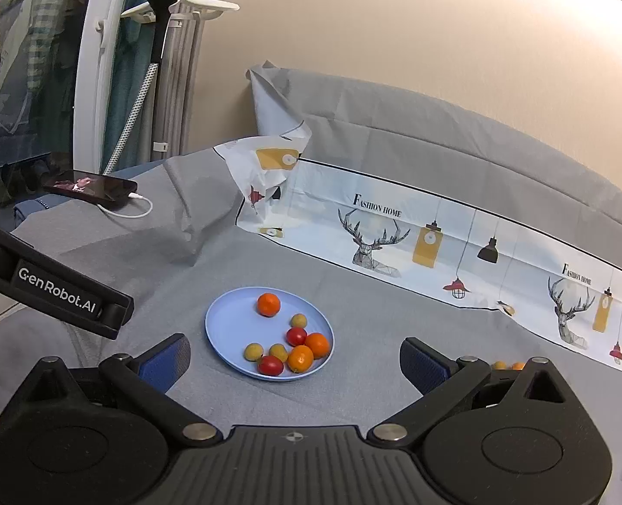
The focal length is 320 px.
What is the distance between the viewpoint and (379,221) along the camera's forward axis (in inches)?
31.85

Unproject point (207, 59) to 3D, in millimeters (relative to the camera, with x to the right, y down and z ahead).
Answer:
(-371, -716, 1000)

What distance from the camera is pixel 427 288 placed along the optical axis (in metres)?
0.711

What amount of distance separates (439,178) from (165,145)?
31.29 inches

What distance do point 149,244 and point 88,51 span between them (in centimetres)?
93.0

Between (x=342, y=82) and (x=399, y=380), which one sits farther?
(x=342, y=82)

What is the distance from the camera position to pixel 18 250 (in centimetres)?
9.3

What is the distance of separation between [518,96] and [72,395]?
106.0 centimetres

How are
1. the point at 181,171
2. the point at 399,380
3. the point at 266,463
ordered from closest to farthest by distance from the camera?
the point at 266,463 → the point at 399,380 → the point at 181,171

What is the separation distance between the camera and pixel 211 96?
105.1 centimetres

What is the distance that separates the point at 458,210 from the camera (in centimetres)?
74.3

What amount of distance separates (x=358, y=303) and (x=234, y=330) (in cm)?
25.4

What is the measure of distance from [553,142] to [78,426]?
3.559ft

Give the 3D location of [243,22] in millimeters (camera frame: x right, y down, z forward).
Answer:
(-225, -810, 908)

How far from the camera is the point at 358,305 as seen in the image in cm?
60.5

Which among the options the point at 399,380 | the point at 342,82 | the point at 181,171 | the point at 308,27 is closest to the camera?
the point at 399,380

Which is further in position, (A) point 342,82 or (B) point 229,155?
(A) point 342,82

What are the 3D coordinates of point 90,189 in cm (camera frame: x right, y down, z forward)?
(-32.7, -9.7, 39.6)

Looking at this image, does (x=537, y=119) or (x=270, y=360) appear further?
(x=537, y=119)

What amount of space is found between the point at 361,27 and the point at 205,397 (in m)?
1.016

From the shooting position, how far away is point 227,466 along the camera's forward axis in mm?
45

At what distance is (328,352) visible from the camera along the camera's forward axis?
44.9 cm

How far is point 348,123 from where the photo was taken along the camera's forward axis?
777 mm
